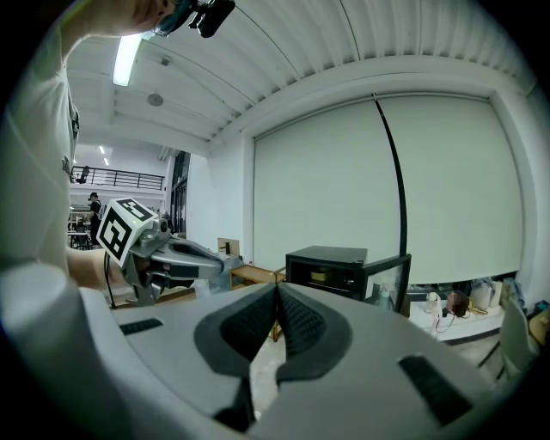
In terms of distance to the camera, between the spot at 176,119 and the spot at 190,248 the larger belongs to the spot at 176,119.
The spot at 199,217 sits 2.69 m from the camera.
Measured from the camera, the spot at 223,277 is 1.46 m away.
Relative to the camera, the spot at 269,113 sits at a depth of 1.55 m.
